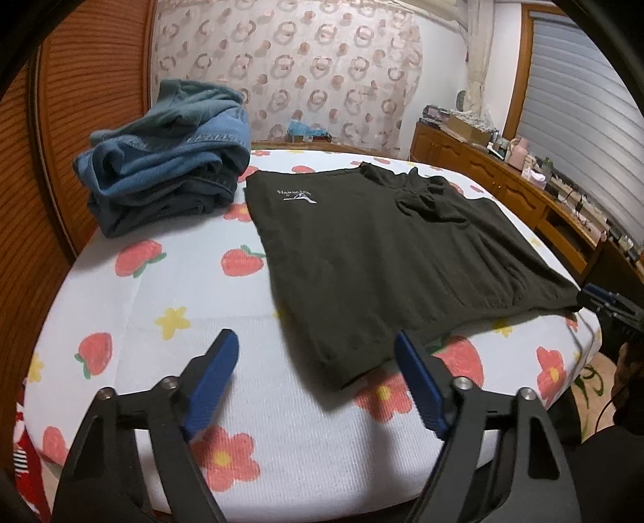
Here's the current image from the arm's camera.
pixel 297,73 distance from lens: 1345 mm
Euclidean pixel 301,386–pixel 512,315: 182 mm
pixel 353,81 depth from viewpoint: 1419 mm
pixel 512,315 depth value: 161 mm
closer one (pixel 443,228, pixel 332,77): Pixel 443,228
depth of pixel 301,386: 112 mm
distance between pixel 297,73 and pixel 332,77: 250 mm
